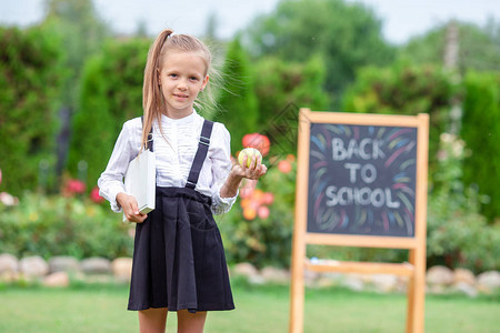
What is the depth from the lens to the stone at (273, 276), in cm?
1057.4
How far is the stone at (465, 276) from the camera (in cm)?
1108.7
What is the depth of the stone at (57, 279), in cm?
927.2
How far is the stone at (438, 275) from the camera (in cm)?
1106.5
